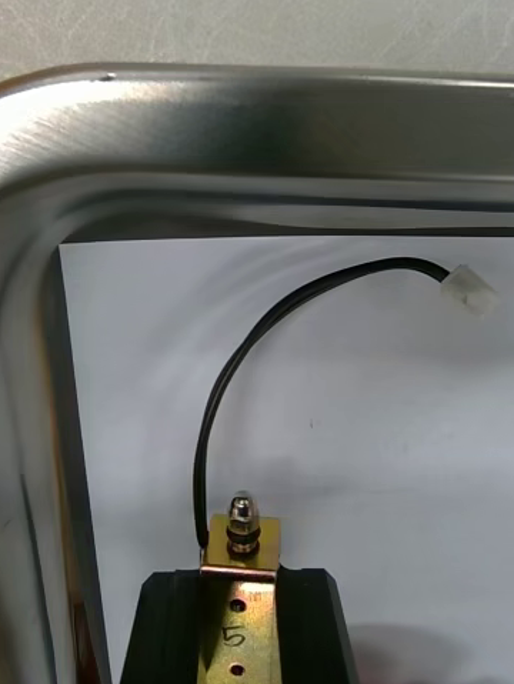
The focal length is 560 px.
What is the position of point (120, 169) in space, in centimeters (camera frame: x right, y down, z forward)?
(-1.6, -2.1, 6.6)

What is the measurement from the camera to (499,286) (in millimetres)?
106

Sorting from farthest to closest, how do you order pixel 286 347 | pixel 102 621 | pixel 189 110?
pixel 102 621
pixel 286 347
pixel 189 110

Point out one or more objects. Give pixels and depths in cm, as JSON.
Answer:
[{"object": "white plug", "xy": [471, 296], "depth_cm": 10.6}]

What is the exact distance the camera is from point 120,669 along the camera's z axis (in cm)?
13.3

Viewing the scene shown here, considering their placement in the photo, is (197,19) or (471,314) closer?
(197,19)

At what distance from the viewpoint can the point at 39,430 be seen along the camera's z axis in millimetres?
100

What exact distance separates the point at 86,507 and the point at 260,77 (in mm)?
90

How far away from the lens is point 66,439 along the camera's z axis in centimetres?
10.6

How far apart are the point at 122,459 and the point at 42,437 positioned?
0.057 ft

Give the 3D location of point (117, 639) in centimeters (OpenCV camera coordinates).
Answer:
(-3.2, 6.9, 13.0)

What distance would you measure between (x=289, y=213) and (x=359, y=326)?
0.026 m

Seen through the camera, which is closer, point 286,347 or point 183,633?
point 183,633

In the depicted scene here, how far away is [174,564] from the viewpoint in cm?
12.3

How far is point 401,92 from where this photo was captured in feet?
0.211

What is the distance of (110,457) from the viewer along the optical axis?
112mm

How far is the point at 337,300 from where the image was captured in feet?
0.341

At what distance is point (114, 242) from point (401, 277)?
52 mm
